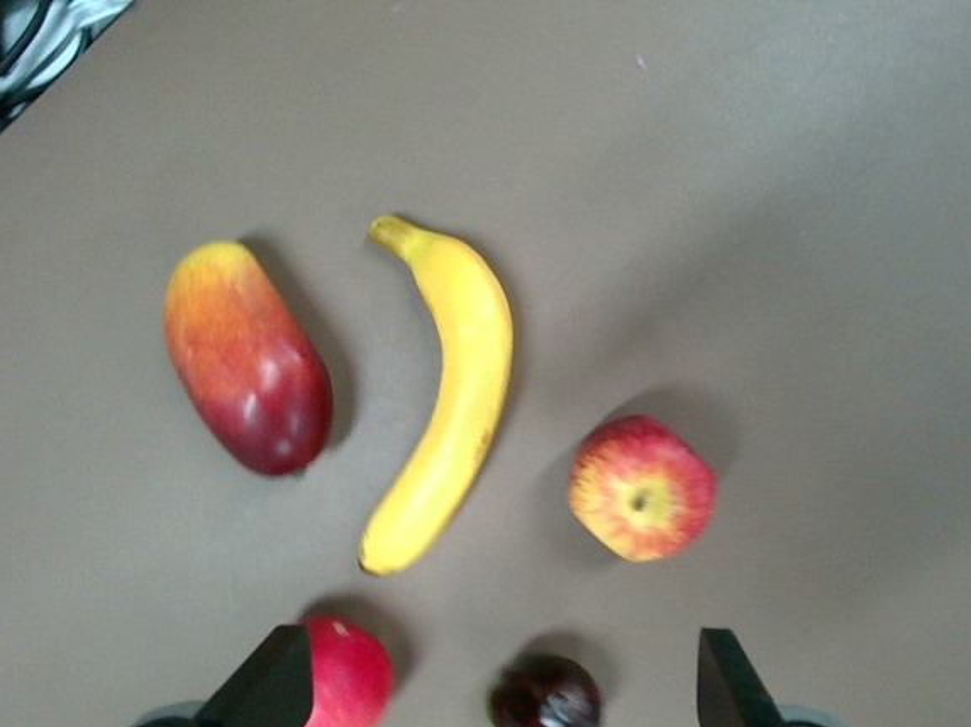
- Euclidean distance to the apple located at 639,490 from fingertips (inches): 6.2
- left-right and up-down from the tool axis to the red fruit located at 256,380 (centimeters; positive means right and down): [-12.8, -6.5]
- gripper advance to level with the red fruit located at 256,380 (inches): 6.1
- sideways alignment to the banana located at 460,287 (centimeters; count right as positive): -3.2
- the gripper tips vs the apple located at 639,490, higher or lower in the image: lower
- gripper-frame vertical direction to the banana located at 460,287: up
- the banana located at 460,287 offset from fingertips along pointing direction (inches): 6.7
